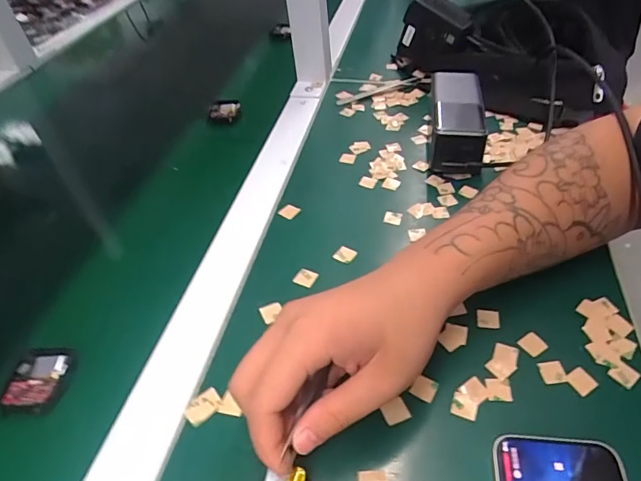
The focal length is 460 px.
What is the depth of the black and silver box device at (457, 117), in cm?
49.1
